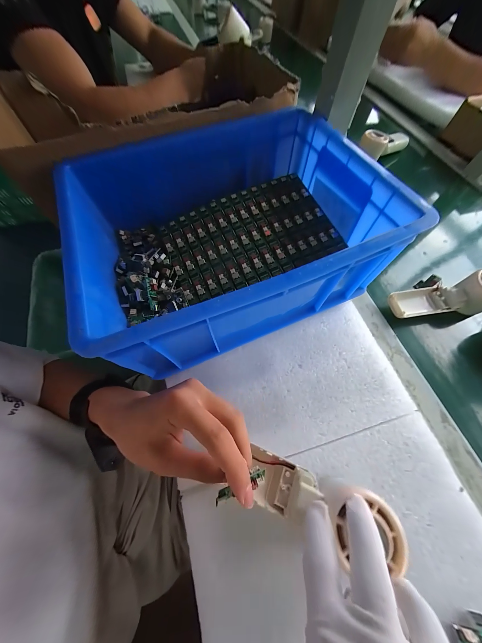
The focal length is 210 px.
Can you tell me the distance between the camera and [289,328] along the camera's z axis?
28.2 cm

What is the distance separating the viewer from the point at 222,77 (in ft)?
1.294

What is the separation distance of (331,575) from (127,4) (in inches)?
53.71

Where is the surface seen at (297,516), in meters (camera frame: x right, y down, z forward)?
(0.047, 0.165, 0.175)

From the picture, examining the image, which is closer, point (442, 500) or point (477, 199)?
point (442, 500)

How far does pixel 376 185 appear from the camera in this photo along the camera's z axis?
23.3 centimetres

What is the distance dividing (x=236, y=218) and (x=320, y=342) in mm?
203

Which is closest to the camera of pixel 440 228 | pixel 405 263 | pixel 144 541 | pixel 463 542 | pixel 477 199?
pixel 463 542

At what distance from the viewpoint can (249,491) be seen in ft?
0.452

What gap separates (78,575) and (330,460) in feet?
0.947

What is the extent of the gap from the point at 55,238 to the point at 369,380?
2.040m

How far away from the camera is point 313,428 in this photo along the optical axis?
0.756 feet

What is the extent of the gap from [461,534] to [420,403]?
0.409 feet

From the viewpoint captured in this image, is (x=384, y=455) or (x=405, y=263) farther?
(x=405, y=263)

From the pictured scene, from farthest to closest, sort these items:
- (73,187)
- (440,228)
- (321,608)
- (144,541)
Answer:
(440,228)
(144,541)
(73,187)
(321,608)

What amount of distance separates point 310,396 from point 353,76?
38.4 centimetres

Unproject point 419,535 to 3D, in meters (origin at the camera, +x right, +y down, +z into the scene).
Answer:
(0.167, 0.200, 0.194)

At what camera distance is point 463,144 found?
52.9cm

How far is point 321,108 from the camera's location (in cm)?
27.2

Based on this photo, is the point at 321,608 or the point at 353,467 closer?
the point at 321,608

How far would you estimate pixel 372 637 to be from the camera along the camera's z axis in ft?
0.320

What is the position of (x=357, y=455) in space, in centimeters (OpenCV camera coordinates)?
(12.4, 14.2, 21.9)

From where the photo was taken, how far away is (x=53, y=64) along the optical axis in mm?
474
